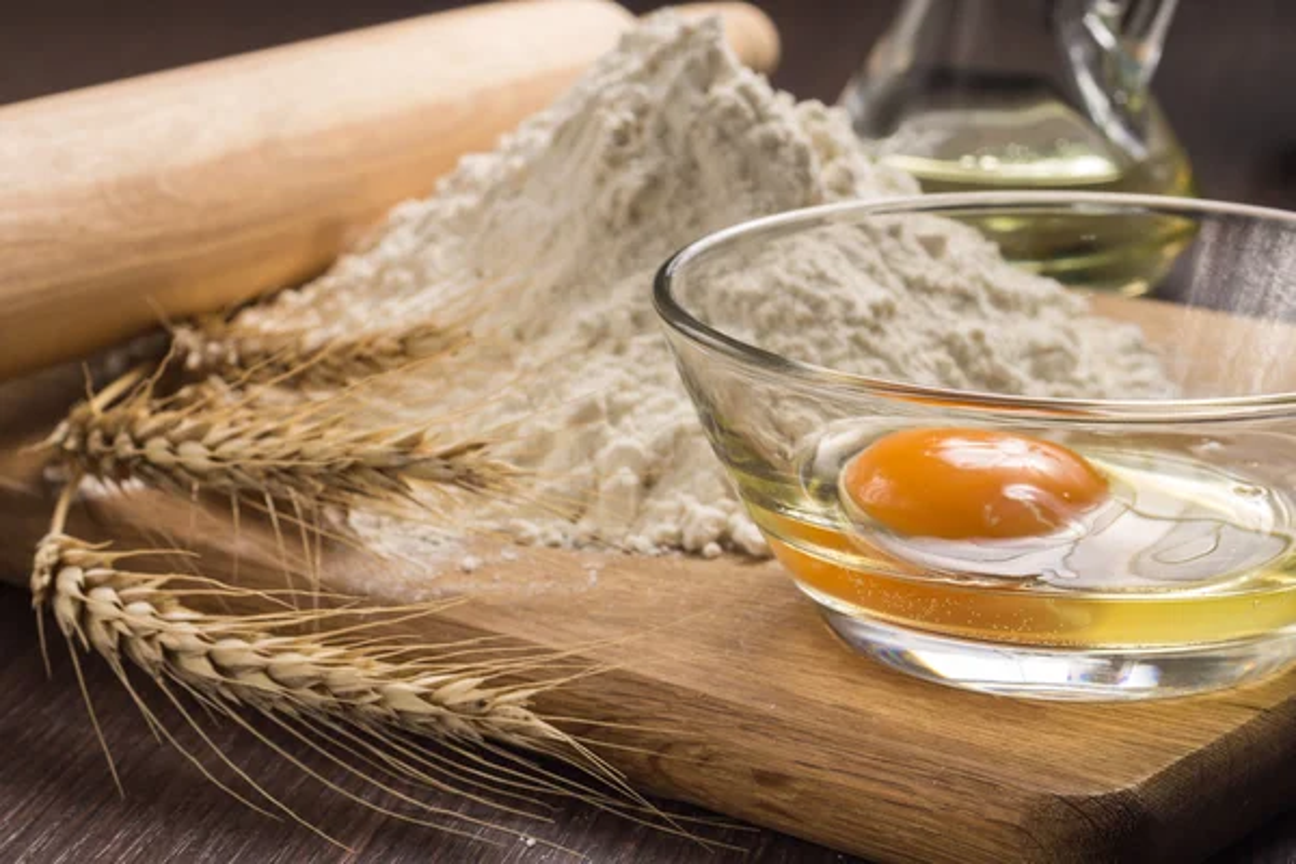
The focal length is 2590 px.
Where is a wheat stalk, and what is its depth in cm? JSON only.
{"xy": [322, 687], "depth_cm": 37.4}
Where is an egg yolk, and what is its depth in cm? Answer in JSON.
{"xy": [970, 484], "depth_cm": 38.0}
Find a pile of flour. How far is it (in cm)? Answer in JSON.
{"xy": [605, 253], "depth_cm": 48.5}
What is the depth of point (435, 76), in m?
0.602
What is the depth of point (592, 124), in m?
0.502
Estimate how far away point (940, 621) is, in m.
0.376
